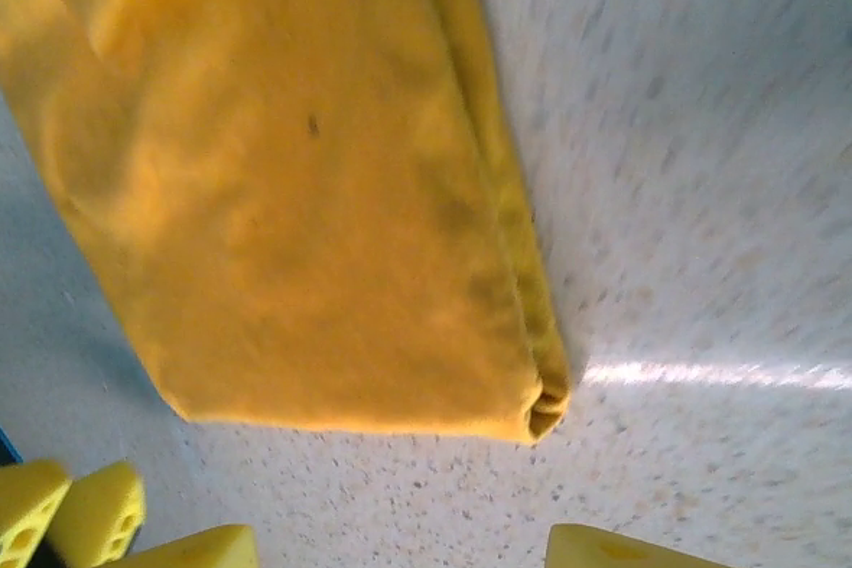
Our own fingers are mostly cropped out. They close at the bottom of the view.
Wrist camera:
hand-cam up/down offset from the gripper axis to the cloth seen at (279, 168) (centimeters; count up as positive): +4
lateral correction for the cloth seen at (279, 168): left
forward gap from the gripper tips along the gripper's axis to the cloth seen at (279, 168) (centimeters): 12
